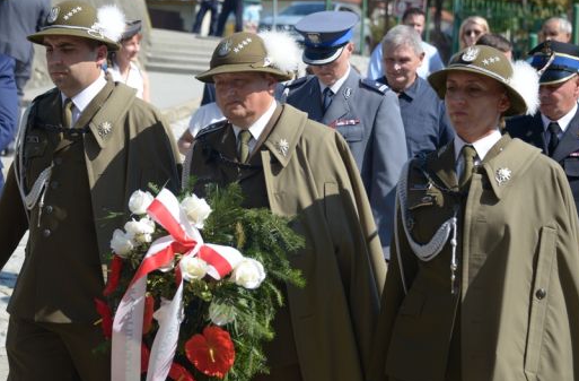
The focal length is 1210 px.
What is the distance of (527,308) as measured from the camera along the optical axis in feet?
14.7

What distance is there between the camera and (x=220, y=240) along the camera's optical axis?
4.60 m

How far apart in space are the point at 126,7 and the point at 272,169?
1582 cm

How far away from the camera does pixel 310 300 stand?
4.90 meters

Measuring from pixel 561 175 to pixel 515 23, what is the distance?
2011cm

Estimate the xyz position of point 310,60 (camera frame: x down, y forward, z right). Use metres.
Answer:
(-0.70, 6.56, 0.12)

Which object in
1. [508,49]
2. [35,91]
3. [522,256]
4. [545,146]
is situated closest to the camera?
[522,256]

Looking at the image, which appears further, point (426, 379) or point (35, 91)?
point (35, 91)

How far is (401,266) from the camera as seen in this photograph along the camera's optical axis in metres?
4.79

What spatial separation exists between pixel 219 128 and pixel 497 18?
64.0 ft

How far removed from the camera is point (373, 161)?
6.38 meters

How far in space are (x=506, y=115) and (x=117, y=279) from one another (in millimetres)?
1654

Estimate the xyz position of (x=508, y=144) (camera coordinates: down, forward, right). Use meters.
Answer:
(-0.18, 4.63, 0.83)

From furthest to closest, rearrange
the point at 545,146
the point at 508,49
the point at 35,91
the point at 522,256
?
the point at 35,91 > the point at 508,49 > the point at 545,146 > the point at 522,256

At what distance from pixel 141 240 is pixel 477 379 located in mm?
1347

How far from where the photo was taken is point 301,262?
192 inches

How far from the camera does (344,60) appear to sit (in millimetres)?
6638

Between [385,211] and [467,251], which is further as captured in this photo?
[385,211]

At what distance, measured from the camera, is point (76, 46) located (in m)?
5.22

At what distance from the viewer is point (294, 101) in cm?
672

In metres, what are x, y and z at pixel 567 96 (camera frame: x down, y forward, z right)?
(-0.48, 6.21, 1.42)

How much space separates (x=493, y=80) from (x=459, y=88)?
0.43ft

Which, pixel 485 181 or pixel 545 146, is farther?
pixel 545 146
